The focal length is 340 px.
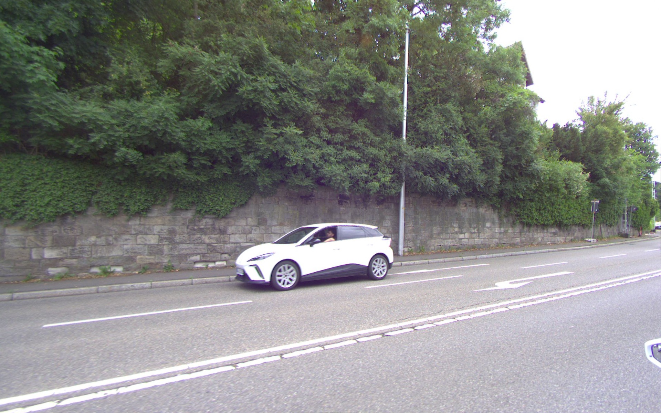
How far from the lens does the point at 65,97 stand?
8.19 metres

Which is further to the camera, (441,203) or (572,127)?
(572,127)

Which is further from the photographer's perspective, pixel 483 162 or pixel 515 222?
pixel 515 222

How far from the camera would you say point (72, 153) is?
890 cm

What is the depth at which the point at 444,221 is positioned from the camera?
16196 millimetres

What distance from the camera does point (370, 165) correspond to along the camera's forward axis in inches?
516

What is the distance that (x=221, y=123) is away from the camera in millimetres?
10235

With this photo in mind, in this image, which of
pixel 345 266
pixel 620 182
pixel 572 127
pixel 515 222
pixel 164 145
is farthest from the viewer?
pixel 620 182

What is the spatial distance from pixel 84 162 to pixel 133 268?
117 inches

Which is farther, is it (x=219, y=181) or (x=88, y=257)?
(x=219, y=181)

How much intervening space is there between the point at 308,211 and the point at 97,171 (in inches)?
252

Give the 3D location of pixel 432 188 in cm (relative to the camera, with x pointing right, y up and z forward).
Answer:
(443, 88, 1512)

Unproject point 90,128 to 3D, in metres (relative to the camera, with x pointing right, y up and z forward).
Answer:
(-5.94, 1.89, 8.31)

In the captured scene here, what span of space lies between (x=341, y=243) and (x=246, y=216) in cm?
410

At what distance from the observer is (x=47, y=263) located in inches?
337

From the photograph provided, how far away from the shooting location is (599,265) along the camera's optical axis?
33.5 ft

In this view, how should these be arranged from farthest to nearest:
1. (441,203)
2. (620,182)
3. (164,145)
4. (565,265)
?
1. (620,182)
2. (441,203)
3. (565,265)
4. (164,145)

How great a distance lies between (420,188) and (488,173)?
405 cm

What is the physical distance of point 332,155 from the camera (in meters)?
11.7

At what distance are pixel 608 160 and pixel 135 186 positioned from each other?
3083 cm

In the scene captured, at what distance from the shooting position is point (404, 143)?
1365 cm

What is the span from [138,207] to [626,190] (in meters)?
39.7

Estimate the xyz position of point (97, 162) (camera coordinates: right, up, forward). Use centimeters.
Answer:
(-633, 120, 910)
